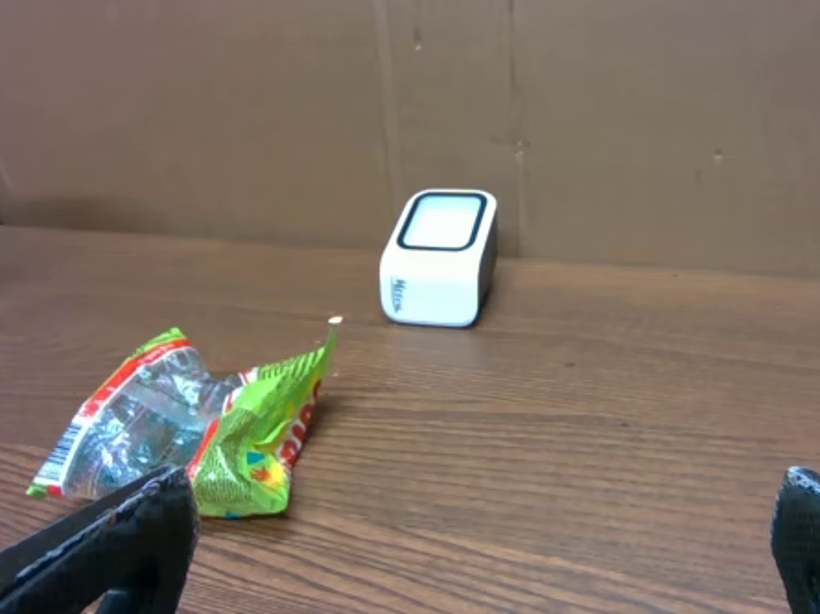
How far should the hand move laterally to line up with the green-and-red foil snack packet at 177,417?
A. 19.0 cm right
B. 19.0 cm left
B. 19.0 cm left
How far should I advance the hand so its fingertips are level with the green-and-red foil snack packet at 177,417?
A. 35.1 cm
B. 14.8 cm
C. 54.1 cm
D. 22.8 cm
D. 22.8 cm
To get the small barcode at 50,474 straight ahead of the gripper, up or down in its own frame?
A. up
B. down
B. down
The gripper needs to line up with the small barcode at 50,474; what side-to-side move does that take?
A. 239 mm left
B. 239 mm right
A. 239 mm left
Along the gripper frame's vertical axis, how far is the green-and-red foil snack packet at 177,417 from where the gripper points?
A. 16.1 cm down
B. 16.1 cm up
A. 16.1 cm down
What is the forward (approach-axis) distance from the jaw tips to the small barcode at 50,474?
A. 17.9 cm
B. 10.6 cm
A. 17.9 cm
